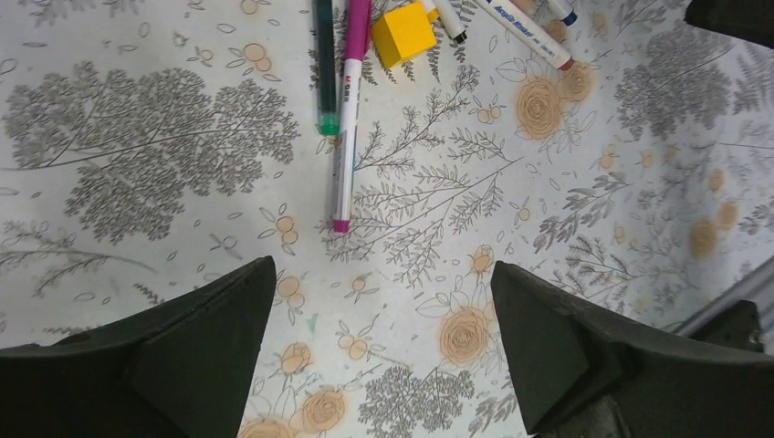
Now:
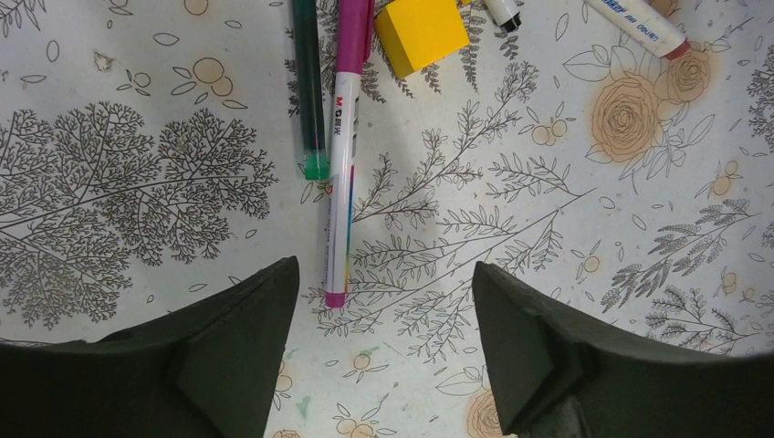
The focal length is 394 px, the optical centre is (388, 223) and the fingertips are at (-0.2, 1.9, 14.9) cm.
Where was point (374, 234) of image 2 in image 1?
[369, 180]
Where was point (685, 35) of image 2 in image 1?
[570, 54]
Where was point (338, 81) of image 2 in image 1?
[347, 65]
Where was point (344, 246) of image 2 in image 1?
[349, 188]
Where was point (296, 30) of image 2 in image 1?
[319, 29]
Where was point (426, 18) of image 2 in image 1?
[410, 25]
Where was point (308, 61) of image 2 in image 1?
[326, 50]
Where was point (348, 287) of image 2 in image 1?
[350, 221]
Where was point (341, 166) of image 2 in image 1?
[348, 125]
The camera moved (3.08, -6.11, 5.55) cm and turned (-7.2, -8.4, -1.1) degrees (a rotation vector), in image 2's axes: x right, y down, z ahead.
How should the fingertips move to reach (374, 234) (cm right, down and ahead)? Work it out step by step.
In image 1: (369, 180)
Lens distortion: small
With the camera's turn undone = (369, 180) rotated by (7.2, 8.4, 1.1) degrees = (429, 129)
Parallax in y = 129 - 234 = -105 px
Pixels from centre = 129 - 223 = -94 px
Depth = (focal length × move down - pixels from centre × move ahead) / parallax = (394 × (-6.11) - (-94) × 5.55) / (-105) = (-2407.34 - (-521.7)) / (-105) = -1885.64 / (-105) = 18.0 cm
Right of the camera = (x - centre x) × depth / focal length = (374 - 388) × 18.0 / 394 = -0.6 cm
Down from the camera = (y - centre y) × depth / focal length = (234 - 223) × 18.0 / 394 = 0.5 cm
From the fingertips = (right, down, depth) - fingertips = (-0.6, 0.5, 18.0) - (-0.2, 1.9, 14.9) = (-0.4, -1.4, 3.1) cm
Between the fingers? no
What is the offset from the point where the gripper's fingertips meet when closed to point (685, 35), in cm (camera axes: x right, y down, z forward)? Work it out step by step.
In image 1: (570, 54)
Lens distortion: small
With the camera's turn undone = (570, 54) rotated by (7.2, 8.4, 1.1) degrees = (666, -22)
Parallax in y = -22 - 35 = -57 px
Pixels from centre = -22 - 223 = -245 px
Depth = (focal length × move down - pixels from centre × move ahead) / parallax = (394 × (-6.11) - (-245) × 5.55) / (-57) = (-2407.34 - (-1359.75)) / (-57) = -1047.59 / (-57) = 18.4 cm
Right of the camera ≈ 14.0 cm
Down from the camera ≈ -8.9 cm
From the fingertips = (right, down, depth) - fingertips = (14.0, -8.9, 18.4) - (-0.2, 1.9, 14.9) = (14.2, -10.8, 3.5) cm
Between the fingers? no
